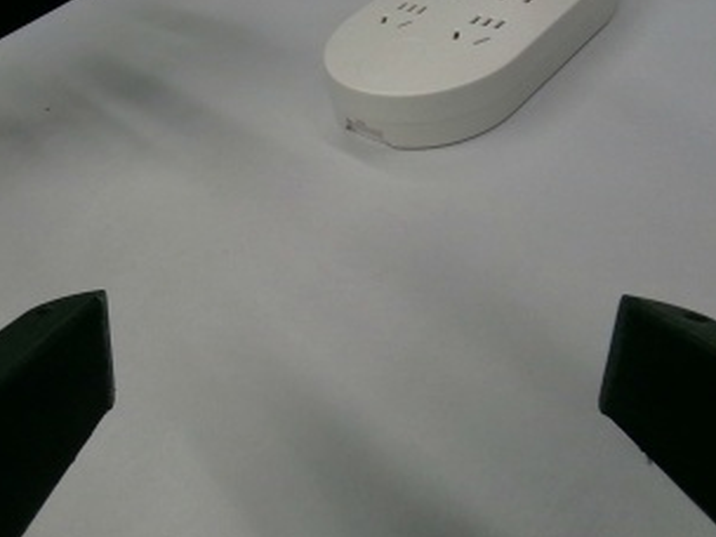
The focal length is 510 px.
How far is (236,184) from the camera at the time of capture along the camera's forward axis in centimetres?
25.6

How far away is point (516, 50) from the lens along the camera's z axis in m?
0.227

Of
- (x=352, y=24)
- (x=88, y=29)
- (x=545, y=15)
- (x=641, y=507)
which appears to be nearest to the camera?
(x=641, y=507)

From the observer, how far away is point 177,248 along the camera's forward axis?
0.235 m

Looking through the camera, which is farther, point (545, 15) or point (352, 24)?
point (352, 24)

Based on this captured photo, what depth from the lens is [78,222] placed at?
262mm

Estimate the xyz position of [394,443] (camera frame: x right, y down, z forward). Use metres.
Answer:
(0.011, 0.055, 0.164)

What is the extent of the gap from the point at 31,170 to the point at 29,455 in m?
0.300

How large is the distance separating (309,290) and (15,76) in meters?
0.367

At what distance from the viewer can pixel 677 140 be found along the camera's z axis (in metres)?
0.220

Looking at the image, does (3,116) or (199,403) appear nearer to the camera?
(199,403)

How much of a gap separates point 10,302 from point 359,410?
0.604 ft

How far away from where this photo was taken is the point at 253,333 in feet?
0.652

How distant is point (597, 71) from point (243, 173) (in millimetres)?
178

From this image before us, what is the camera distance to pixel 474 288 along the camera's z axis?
19.4cm

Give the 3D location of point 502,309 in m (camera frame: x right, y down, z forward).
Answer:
(0.050, 0.015, 0.187)

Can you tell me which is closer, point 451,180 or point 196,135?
point 451,180

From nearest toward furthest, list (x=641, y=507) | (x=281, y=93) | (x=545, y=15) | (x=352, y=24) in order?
(x=641, y=507) → (x=545, y=15) → (x=352, y=24) → (x=281, y=93)

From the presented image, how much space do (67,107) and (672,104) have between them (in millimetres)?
363

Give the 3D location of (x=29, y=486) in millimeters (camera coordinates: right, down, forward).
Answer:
(-46, 31, 67)

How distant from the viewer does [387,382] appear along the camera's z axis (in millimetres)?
177

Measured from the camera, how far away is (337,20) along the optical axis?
13.34 inches

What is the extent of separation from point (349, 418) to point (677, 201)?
145 mm
